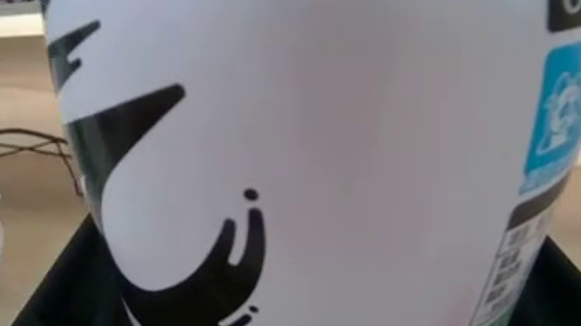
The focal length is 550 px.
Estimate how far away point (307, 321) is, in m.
0.065
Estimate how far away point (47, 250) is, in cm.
42.8
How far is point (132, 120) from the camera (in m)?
0.059
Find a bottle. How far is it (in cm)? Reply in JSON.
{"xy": [310, 170], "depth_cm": 5.6}
